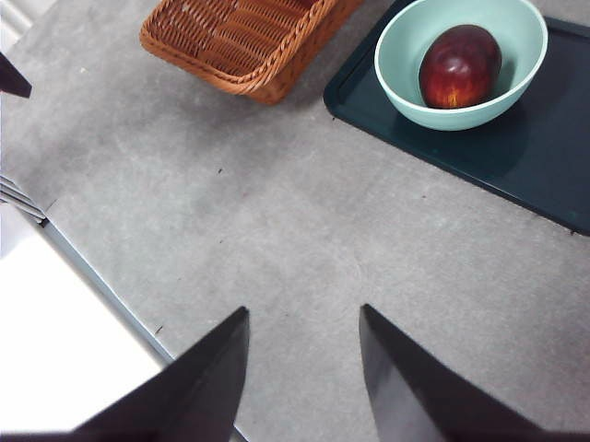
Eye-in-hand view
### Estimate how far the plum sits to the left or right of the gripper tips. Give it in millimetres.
Around 113 millimetres to the right.

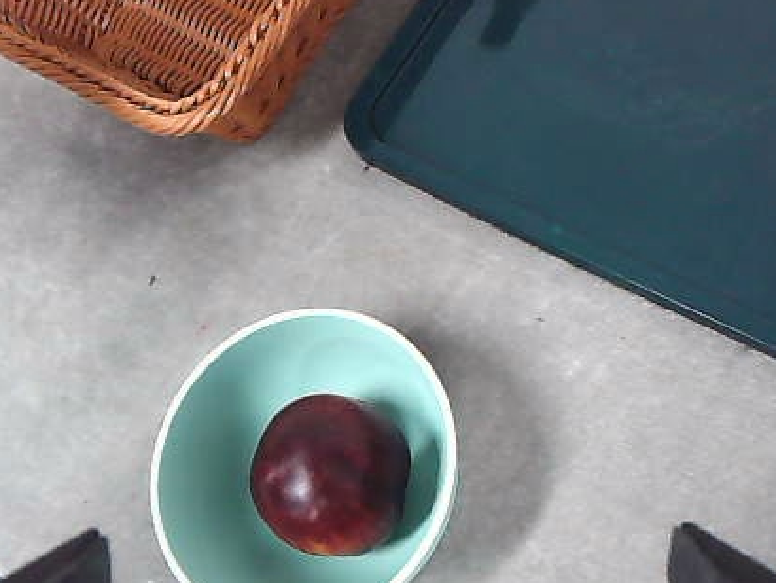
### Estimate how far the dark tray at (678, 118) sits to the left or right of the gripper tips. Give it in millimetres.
Around 123 millimetres to the right.

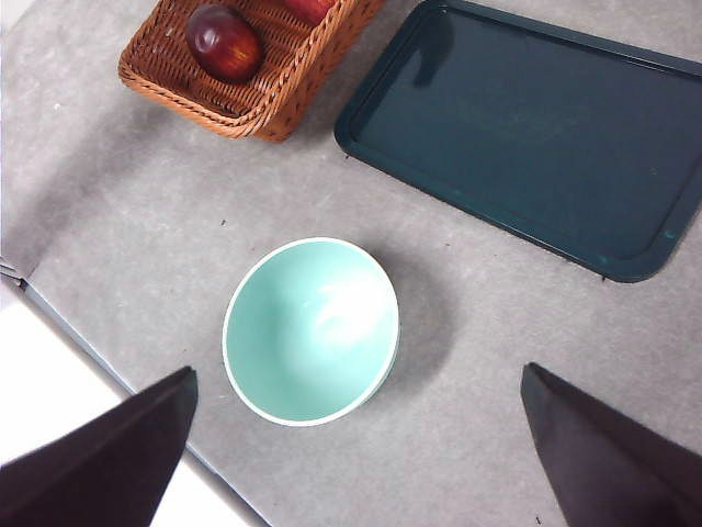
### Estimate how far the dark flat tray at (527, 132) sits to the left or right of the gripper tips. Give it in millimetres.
Around 123 millimetres to the right.

